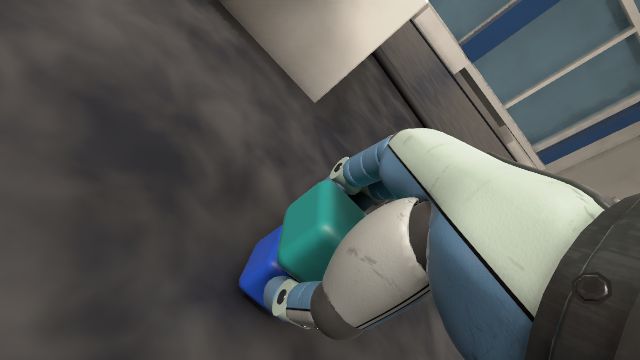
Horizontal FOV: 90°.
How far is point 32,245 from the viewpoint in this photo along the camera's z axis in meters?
0.111

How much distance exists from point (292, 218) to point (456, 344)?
85mm

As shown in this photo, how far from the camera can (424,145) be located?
0.311ft

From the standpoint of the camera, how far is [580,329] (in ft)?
0.121

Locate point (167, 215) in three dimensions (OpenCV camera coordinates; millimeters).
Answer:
(-72, 17, 152)

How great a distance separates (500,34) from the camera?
2.863m

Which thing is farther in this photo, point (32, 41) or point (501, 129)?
point (501, 129)

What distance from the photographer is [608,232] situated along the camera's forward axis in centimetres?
4.1

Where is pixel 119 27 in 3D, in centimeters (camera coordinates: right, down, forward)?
(-11.7, -8.9, 18.8)

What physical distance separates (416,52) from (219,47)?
34.81 inches

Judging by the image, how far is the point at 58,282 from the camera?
0.111 meters

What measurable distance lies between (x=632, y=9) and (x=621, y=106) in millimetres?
875

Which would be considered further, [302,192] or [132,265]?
[302,192]

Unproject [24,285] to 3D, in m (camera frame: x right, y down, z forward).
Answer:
(-0.096, 0.034, 0.105)

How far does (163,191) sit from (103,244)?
3.7 centimetres

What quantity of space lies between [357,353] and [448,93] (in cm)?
102.4

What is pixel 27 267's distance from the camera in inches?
4.23

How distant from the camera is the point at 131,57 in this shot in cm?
18.3

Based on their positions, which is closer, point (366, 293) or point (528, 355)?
point (528, 355)

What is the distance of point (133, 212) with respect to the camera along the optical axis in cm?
14.1

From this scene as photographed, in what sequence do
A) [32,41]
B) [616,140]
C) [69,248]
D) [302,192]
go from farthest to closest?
[616,140], [302,192], [32,41], [69,248]

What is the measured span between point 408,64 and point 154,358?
812mm

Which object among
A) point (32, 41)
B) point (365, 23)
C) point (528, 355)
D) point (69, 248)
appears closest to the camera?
point (528, 355)
